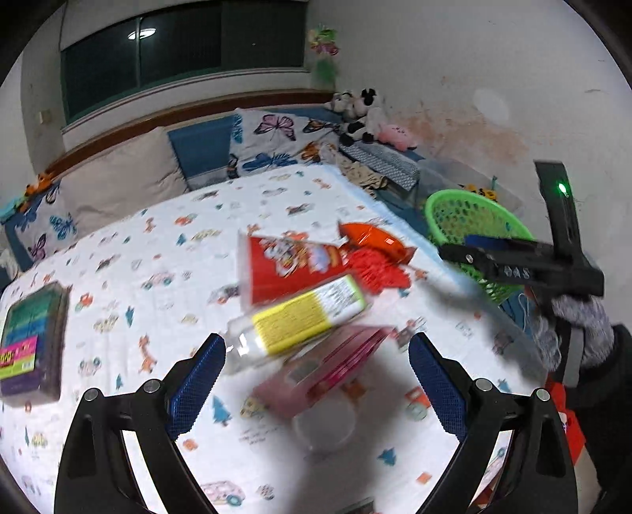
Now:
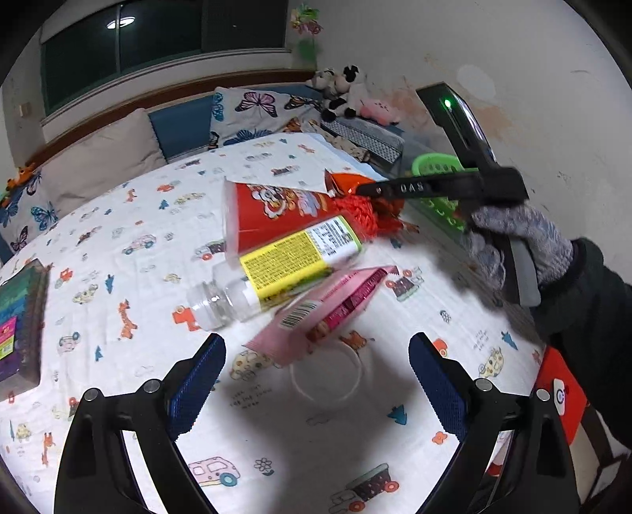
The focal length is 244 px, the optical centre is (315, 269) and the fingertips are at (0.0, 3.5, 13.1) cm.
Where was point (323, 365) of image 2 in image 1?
[322, 414]
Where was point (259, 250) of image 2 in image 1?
[270, 310]
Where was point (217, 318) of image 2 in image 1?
[231, 364]
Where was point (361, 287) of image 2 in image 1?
[361, 348]
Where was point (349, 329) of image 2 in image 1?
[350, 381]
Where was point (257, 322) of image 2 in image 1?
[267, 368]
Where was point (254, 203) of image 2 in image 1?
[267, 261]
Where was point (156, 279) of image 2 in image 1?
[174, 318]
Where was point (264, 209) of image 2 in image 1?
[276, 267]
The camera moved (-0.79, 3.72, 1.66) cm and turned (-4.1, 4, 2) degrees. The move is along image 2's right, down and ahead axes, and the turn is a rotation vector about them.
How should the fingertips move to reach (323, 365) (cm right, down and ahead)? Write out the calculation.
In image 1: (322, 414)
Lens distortion: too large to triangulate
Depth: about 19.3 cm
Right of the camera: about 0.6 cm
Down from the camera: about 8.1 cm
Offset = (right, down, depth) - fingertips = (0.6, 8.1, 19.3) - (0.0, 3.5, 13.1) = (0.6, 4.6, 6.2) cm
Would the fingertips close on that exact spot? no
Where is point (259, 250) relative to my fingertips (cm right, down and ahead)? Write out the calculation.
In image 1: (270, 310)
Lens distortion: small
With the camera's turn undone = (270, 310) rotated by (4.1, -4, -2) degrees = (254, 295)
Parallax in y = 295 - 250 = 45 px
Pixels from centre = 295 - 269 = 26 px
Depth = (focal length * move down - pixels from centre * move ahead) / parallax = (244 * 3.72 - 26 * 1.66) / 45 = (907.68 - 43.16) / 45 = 864.52 / 45 = 19.2 cm
Right of the camera = (x - centre x) * depth / focal length = (259 - 315) * 19.2 / 244 = -4.4 cm
Down from the camera = (y - centre y) * depth / focal length = (250 - 269) * 19.2 / 244 = -1.5 cm
Offset = (right, down, depth) - fingertips = (-4.4, -1.5, 19.2) - (0.0, 3.5, 13.1) = (-4.4, -5.0, 6.1) cm
Would the fingertips close on that exact spot? no
